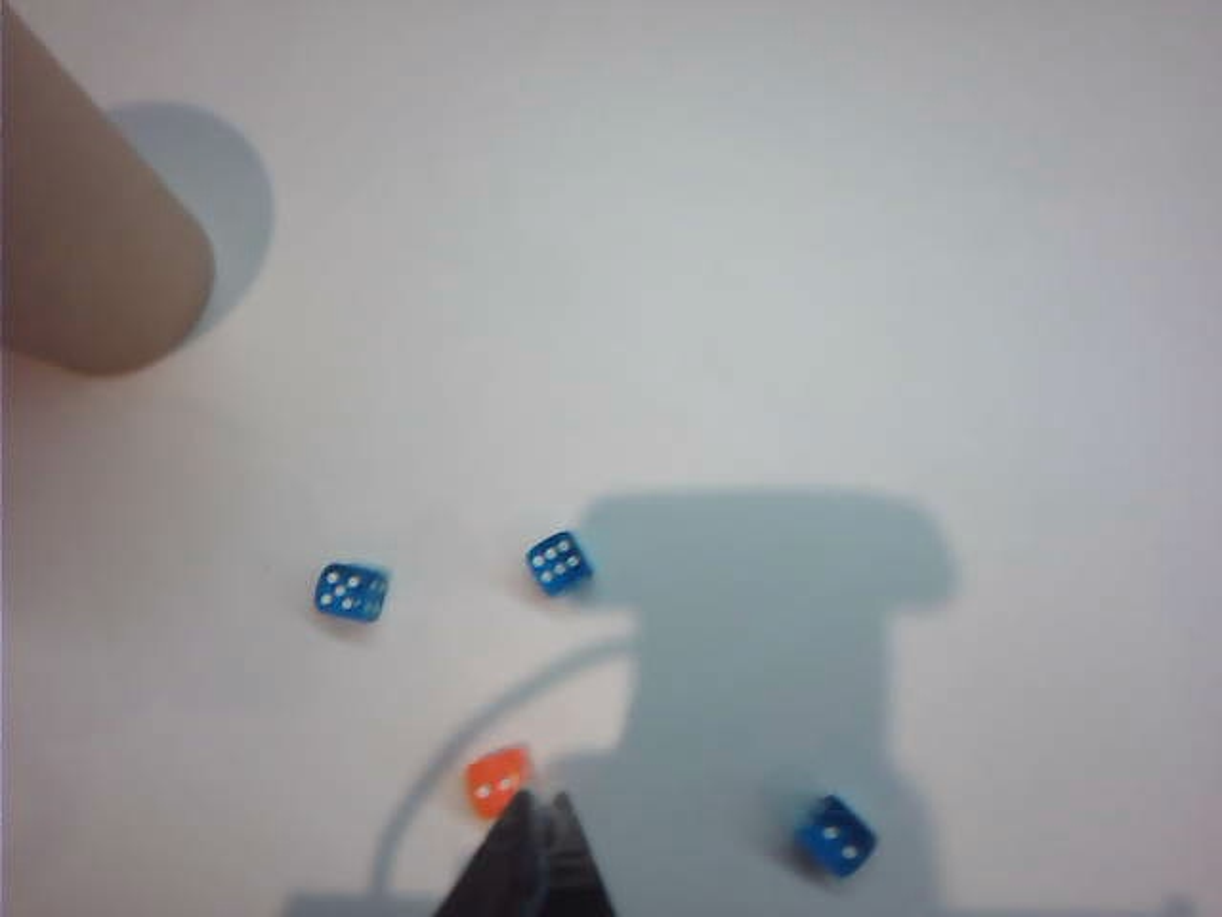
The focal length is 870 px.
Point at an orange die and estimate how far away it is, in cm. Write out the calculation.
Pixel: (499, 774)
Edge pixels: (468, 797), (530, 766)
Size in pixels = sqrt((530 - 468)^2 + (797 - 766)^2) = 69 px
True size ≈ 1.4 cm
Depth = focal length * true size / size in pixels = 870 * 1.4 / 69 = 17.7 cm
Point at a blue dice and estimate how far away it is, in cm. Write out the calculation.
Pixel: (833, 839)
Edge pixels: (813, 860), (856, 817)
Size in pixels = sqrt((856 - 813)^2 + (860 - 817)^2) = 61 px
True size ≈ 1.2 cm
Depth = focal length * true size / size in pixels = 870 * 1.2 / 61 = 17.1 cm
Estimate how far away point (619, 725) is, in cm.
19.3
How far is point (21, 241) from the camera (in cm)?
16.5
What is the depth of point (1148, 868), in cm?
17.7
